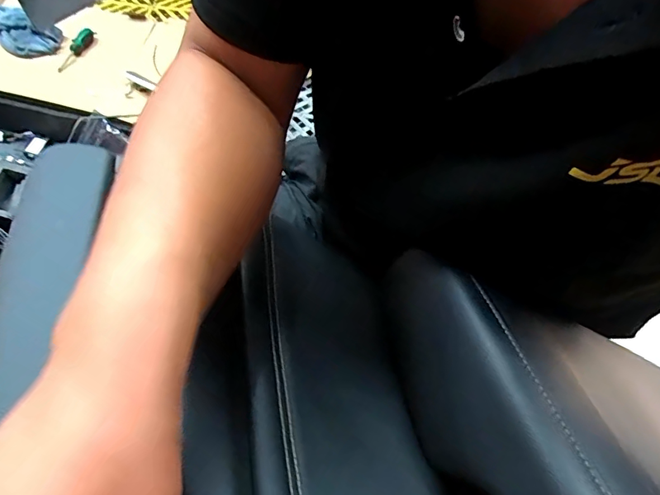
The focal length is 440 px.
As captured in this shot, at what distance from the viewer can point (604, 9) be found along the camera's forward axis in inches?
6.81

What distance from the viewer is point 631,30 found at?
16.5 centimetres

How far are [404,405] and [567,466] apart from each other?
111 millimetres

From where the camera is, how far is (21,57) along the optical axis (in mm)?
1212

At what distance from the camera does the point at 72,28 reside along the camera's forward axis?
1289mm

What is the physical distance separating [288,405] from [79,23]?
145.4 cm

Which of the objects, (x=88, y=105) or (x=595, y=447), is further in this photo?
(x=88, y=105)

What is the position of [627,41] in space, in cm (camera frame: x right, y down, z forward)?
(10.5, -7.2, 16.6)

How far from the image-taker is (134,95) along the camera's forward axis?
112.2 cm

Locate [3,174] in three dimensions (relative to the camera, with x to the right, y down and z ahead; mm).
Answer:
(-660, -144, 880)

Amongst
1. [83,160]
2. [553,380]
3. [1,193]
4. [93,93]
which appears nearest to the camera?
[553,380]

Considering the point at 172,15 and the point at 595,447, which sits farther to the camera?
the point at 172,15

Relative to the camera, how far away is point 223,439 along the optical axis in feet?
0.772

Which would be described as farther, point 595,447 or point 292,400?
point 292,400

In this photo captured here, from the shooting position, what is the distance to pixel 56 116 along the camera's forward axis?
3.365 ft

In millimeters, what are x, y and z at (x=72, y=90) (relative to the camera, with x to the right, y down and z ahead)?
(-732, -438, 1266)

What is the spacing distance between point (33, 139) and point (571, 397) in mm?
1229

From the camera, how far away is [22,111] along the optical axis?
1005 mm

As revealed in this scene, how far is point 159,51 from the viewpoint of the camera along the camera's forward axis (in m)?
1.312

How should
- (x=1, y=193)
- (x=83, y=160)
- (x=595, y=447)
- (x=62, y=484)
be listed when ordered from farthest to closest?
(x=1, y=193), (x=83, y=160), (x=595, y=447), (x=62, y=484)

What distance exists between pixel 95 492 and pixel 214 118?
0.635 ft

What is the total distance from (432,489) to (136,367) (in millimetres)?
217

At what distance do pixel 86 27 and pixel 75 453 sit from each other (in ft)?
5.015
